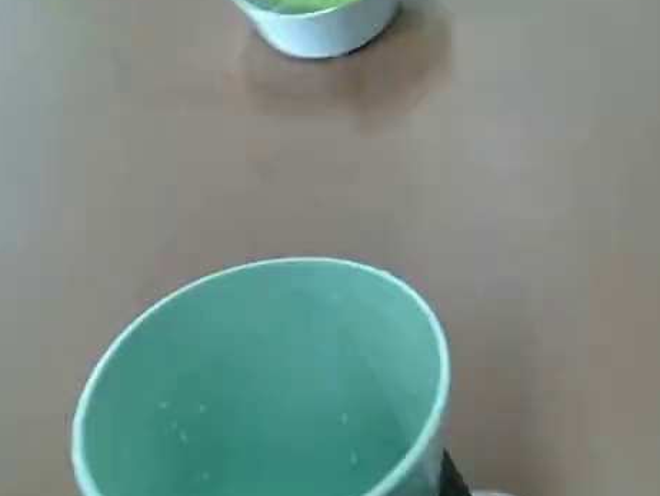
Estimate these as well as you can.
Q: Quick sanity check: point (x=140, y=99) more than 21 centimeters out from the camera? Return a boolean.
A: True
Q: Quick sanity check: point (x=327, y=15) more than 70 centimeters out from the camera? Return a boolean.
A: False
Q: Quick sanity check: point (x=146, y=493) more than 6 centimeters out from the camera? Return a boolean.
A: True
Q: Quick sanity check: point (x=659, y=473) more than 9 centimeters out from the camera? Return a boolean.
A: True
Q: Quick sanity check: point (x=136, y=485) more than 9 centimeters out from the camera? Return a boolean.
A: True
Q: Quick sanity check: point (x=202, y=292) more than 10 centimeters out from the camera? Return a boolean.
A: True
